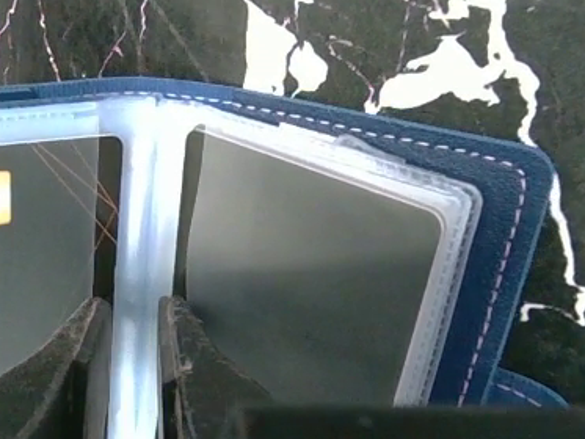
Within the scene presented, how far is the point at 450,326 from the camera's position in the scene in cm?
12.0

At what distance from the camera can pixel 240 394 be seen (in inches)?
3.56

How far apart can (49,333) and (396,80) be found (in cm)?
8.7

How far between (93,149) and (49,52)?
3.8 centimetres

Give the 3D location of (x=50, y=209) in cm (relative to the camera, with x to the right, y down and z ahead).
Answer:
(-4.8, -0.2, 13.0)

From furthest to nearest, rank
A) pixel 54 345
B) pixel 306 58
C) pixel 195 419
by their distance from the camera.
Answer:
pixel 306 58 → pixel 54 345 → pixel 195 419

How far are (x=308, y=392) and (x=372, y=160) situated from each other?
0.148 ft

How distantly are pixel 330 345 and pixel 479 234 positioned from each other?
0.105 ft

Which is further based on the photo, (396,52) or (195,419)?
(396,52)

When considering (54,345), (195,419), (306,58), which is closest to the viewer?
(195,419)

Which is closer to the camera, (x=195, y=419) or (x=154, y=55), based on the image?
(x=195, y=419)

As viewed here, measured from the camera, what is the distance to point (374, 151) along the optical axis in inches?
4.73

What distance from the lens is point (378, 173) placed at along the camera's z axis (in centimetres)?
11.7

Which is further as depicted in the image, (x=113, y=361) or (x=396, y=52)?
(x=113, y=361)

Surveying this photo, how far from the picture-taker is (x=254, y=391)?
0.091m

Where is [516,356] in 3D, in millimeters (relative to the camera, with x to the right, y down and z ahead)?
(39, 25, 130)

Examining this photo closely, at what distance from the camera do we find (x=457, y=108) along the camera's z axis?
121mm

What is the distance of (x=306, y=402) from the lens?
13.1 cm

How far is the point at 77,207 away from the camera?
133mm

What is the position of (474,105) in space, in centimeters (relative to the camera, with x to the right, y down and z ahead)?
(2.9, -1.9, 12.0)

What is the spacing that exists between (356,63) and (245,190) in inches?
1.18

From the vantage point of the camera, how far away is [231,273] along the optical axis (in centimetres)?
13.1
